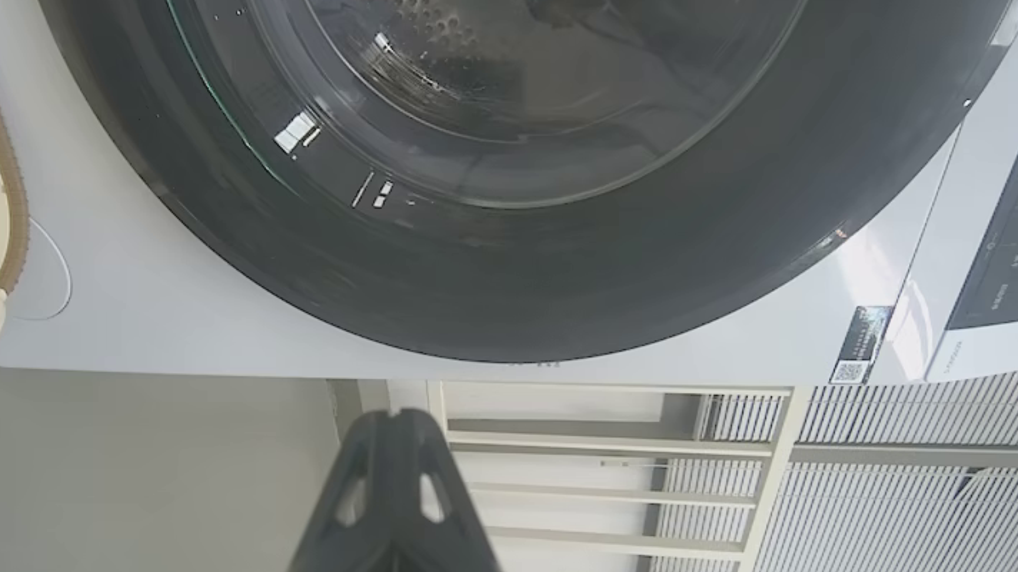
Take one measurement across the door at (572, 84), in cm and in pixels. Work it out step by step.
Real size: about 42.4 cm
Opposite edges: (79, 84), (981, 84)
Size in the image = 981 - 79 = 902 px
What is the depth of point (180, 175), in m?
0.382
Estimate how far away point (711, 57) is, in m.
0.349
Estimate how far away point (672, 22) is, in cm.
35.5
